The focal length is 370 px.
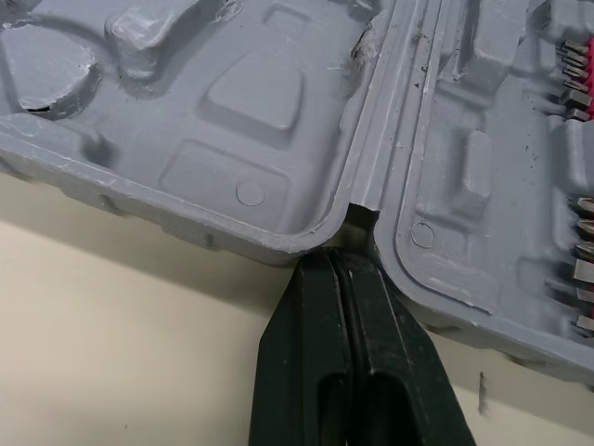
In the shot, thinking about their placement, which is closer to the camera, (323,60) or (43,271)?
(43,271)

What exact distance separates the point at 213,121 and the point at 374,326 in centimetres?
7.3

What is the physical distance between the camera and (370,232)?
0.292 feet

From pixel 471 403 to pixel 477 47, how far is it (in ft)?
0.377

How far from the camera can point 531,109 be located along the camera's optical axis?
13.7cm

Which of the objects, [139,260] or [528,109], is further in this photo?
[528,109]

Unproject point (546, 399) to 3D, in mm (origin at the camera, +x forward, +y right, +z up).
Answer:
(99, 67, -47)

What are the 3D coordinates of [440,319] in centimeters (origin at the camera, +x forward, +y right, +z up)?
(8.5, 3.3, -2.2)

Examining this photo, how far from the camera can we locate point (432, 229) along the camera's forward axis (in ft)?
0.349

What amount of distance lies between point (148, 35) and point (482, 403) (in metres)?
0.136

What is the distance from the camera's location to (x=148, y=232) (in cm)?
9.2

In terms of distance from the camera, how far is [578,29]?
146mm

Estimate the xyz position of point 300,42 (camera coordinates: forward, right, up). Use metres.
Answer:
(0.125, 0.000, 0.063)

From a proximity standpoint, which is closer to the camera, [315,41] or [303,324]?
[303,324]

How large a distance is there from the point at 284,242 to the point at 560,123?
0.119m

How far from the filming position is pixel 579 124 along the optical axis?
12.5cm

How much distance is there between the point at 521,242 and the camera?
0.112 meters

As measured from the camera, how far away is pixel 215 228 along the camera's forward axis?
0.079 metres

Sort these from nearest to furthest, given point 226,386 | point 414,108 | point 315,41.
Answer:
point 226,386 → point 414,108 → point 315,41

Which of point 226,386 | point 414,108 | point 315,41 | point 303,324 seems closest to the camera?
point 303,324

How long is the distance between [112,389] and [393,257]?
0.068 m

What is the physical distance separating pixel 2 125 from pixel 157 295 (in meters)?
0.052

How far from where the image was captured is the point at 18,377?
0.247 feet
